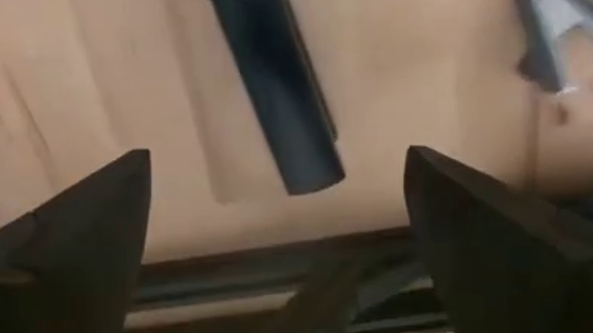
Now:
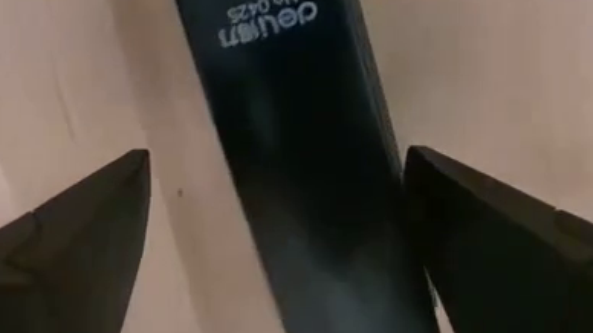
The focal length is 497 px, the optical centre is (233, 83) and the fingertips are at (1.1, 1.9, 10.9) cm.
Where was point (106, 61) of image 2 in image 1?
[155, 8]
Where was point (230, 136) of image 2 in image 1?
[232, 37]
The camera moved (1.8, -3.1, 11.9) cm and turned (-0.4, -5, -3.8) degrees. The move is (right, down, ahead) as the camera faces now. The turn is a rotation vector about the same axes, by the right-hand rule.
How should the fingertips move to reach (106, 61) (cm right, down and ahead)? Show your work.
Match in image 1: (155, 8)
Lens distortion: small
With the camera's turn undone = (155, 8) rotated by (0.4, 5, 3.8) degrees = (204, 2)
Shift in x = 204 - 106 = 98 px
Pixels from centre = 204 - 233 = -29 px
Depth = (focal length * move right - pixels from centre * move ahead) / shift = (497 * 1.8 - (-29) * 11.9) / 98 = (894.6 - (-345.1)) / 98 = 1239.7 / 98 = 12.7 cm
Right of the camera = (x - centre x) * depth / focal length = (106 - 233) * 12.7 / 497 = -3.2 cm
Down from the camera = (y - centre y) * depth / focal length = (61 - 83) * 12.7 / 497 = -0.6 cm
Offset = (right, down, depth) - fingertips = (-3.2, -0.6, 12.7) - (1.1, 1.9, 10.9) = (-4.3, -2.5, 1.8) cm
Would closing now pinch that exact spot? no
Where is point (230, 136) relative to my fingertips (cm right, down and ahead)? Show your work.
Match in image 1: (232, 37)
Lens distortion: small
With the camera's turn undone = (232, 37) rotated by (0.4, 5, 3.8) degrees = (279, 35)
Shift in y = 35 - 136 = -101 px
Pixels from centre = 35 - 83 = -48 px
Depth = (focal length * move down - pixels from centre * move ahead) / shift = (497 * (-3.1) - (-48) * 11.9) / (-101) = (-1540.7 - (-571.2)) / (-101) = -969.5 / (-101) = 9.6 cm
Right of the camera = (x - centre x) * depth / focal length = (230 - 233) * 9.6 / 497 = -0.1 cm
Down from the camera = (y - centre y) * depth / focal length = (136 - 83) * 9.6 / 497 = 1.0 cm
Offset = (right, down, depth) - fingertips = (-0.1, 1.0, 9.6) - (1.1, 1.9, 10.9) = (-1.2, -0.9, -1.3) cm
Would closing now pinch that exact spot? maybe
